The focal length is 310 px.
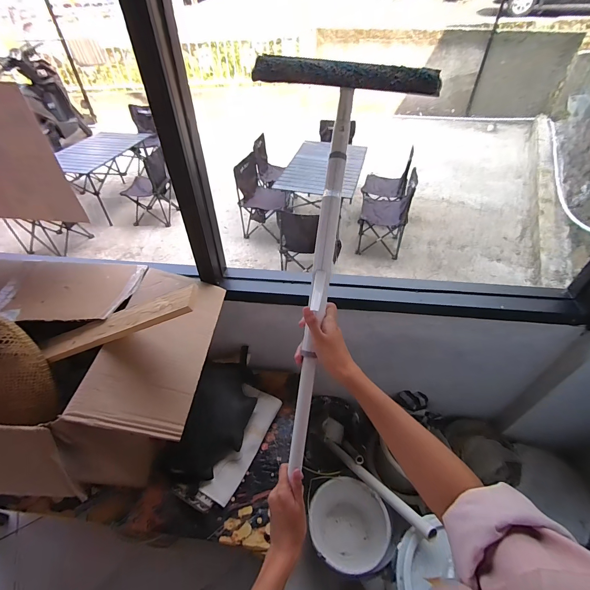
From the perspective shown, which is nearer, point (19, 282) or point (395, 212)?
point (19, 282)

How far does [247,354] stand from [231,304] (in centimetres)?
18.7

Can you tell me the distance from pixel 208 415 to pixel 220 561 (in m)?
0.59

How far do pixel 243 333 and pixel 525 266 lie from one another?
92.39 inches

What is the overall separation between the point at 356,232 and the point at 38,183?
2235 millimetres

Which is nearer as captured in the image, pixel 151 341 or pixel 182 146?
pixel 182 146

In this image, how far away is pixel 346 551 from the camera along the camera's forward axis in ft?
3.56

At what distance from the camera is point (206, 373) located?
0.95m

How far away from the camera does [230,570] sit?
107.1 cm

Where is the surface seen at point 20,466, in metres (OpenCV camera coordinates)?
(-0.522, 0.326, 0.596)

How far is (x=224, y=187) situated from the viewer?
2.71 meters

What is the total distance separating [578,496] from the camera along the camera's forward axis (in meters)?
1.08

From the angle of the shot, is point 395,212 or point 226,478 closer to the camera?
point 226,478

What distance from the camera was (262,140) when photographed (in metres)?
2.62

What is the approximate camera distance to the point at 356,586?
3.330 feet

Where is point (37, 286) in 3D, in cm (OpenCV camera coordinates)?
(-68.2, -2.3, 83.0)

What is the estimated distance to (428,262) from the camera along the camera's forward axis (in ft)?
7.46

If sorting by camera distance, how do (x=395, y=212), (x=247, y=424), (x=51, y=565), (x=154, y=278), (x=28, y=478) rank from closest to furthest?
1. (x=28, y=478)
2. (x=154, y=278)
3. (x=247, y=424)
4. (x=51, y=565)
5. (x=395, y=212)

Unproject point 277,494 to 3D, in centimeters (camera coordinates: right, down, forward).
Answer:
(-2.6, 30.8, 48.4)

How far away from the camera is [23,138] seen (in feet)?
2.41

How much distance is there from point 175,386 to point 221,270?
1.240 ft

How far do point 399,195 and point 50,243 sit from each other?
267.3 centimetres

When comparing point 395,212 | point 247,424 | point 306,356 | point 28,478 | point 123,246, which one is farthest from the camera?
point 123,246
